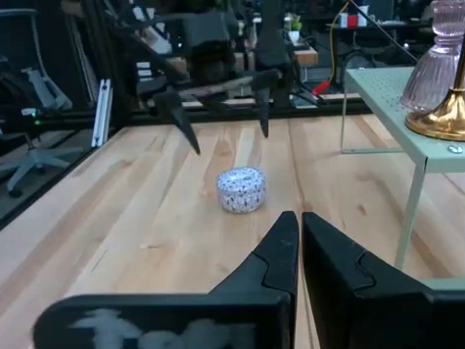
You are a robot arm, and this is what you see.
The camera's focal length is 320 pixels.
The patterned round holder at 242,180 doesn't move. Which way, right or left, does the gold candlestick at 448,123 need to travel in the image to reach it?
left
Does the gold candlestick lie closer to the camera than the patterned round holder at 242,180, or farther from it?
closer
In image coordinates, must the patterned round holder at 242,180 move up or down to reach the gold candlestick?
up
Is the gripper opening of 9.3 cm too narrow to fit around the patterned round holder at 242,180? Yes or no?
no
